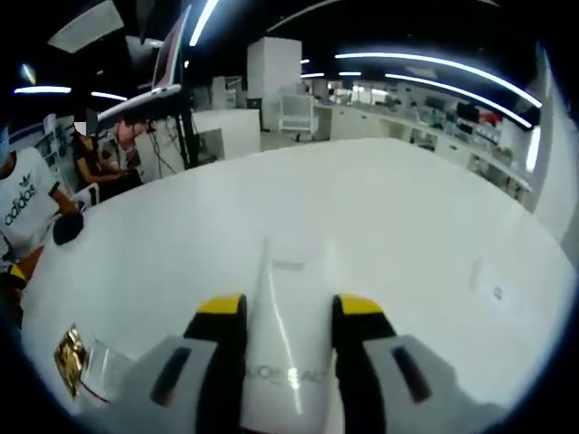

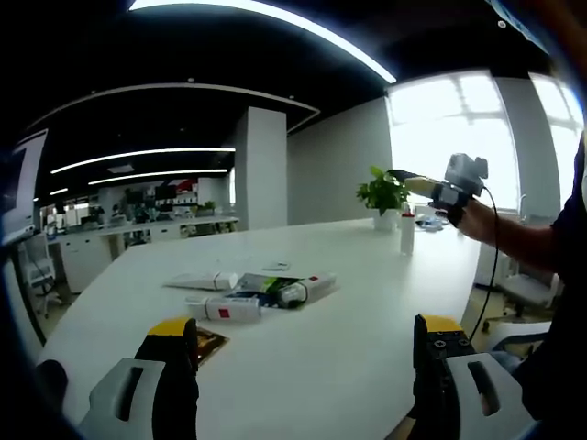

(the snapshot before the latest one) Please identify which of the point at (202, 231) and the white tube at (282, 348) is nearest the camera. the white tube at (282, 348)
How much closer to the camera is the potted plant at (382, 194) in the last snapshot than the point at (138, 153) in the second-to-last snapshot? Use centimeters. 29.3 centimeters
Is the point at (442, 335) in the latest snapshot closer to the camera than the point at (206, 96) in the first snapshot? yes
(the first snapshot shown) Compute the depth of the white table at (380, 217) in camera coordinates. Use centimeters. 20.2 centimeters
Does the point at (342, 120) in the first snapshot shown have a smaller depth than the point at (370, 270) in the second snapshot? no
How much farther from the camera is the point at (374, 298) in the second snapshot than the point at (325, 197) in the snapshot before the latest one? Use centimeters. 7.8 centimeters
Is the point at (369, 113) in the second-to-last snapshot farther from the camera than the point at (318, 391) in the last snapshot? yes
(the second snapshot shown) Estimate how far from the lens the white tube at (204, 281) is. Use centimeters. 35.4 centimeters
